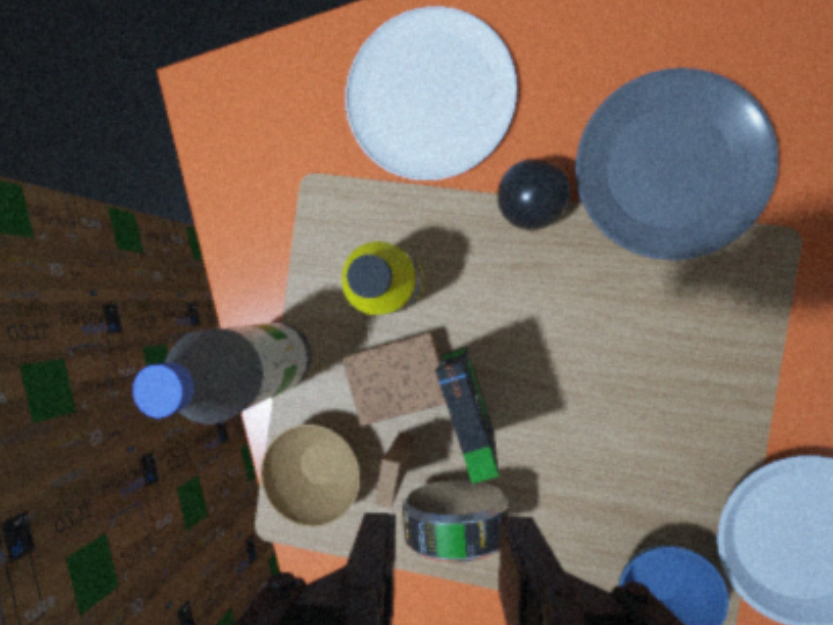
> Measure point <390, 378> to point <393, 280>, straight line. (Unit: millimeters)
108
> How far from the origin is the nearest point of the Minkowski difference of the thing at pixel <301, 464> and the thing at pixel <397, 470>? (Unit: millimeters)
22
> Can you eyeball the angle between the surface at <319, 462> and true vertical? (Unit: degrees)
90
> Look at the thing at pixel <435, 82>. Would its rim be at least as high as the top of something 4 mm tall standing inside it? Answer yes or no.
Yes
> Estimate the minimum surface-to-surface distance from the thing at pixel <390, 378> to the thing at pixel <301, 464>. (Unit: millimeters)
18
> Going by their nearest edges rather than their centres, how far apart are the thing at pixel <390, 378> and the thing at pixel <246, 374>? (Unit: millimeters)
34
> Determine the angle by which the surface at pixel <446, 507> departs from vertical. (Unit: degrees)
2
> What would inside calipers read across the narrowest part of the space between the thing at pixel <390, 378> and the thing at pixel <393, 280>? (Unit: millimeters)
24
